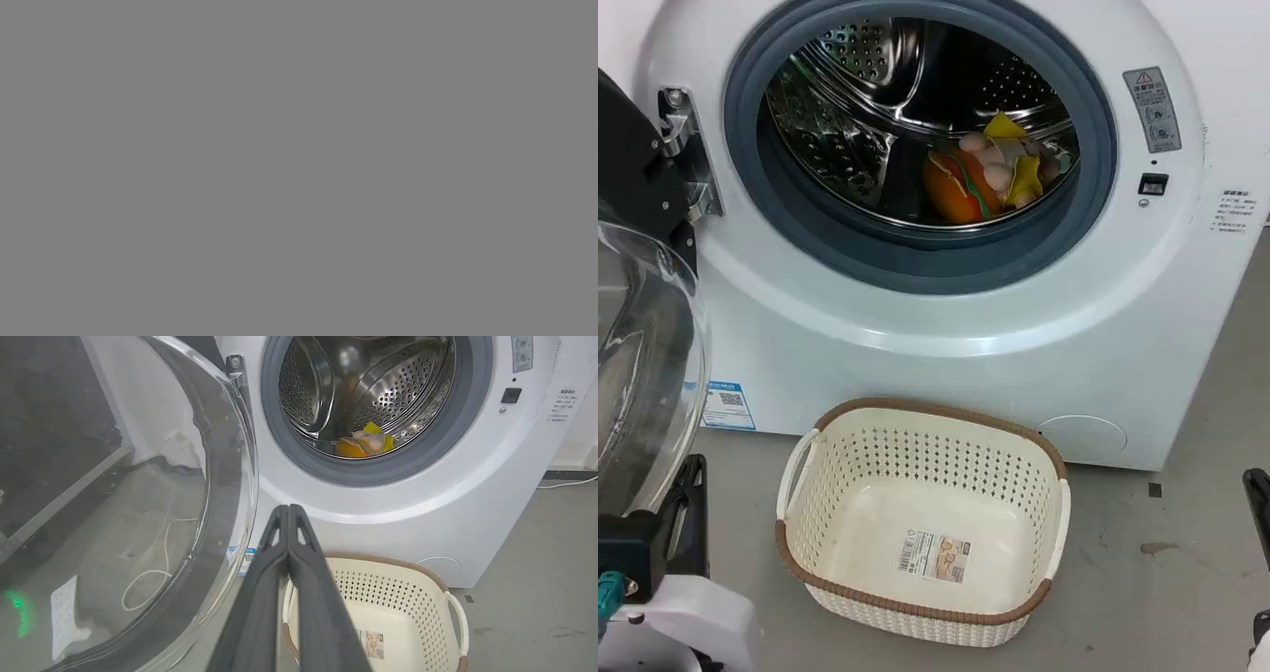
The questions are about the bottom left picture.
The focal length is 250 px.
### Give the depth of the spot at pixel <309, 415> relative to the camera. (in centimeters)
79.1 cm

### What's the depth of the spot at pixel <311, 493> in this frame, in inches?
20.1 in

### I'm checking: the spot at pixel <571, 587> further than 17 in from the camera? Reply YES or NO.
YES

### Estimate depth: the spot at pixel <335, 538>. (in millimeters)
557 mm

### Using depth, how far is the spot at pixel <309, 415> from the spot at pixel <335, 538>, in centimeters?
42.5 cm

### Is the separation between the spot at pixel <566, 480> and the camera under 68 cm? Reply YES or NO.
NO

